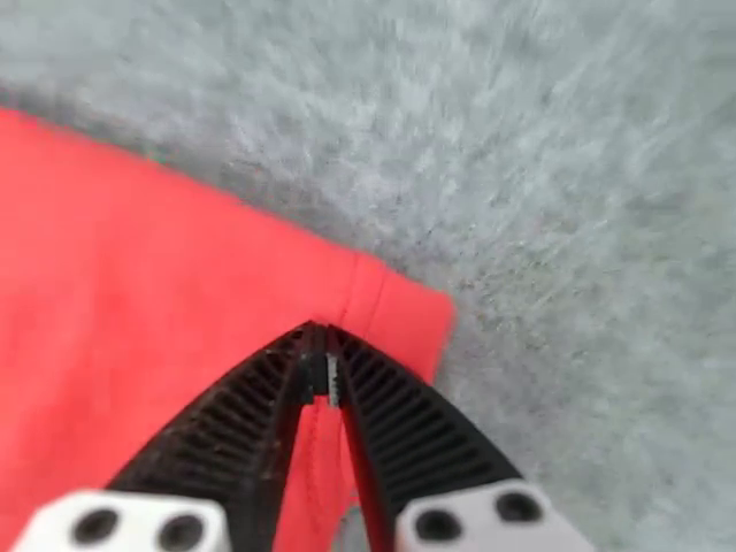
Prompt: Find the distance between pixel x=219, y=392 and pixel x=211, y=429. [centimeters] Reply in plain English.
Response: A string stretched from pixel x=219, y=392 to pixel x=211, y=429 would measure 1cm.

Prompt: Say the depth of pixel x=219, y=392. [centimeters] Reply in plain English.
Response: In this image, the depth of pixel x=219, y=392 is roughly 10cm.

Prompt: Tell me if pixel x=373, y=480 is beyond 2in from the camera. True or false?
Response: true

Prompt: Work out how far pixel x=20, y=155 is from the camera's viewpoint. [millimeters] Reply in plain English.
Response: Pixel x=20, y=155 is at a depth of 116mm.

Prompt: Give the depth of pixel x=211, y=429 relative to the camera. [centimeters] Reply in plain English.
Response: The range from the camera to pixel x=211, y=429 is 10cm.

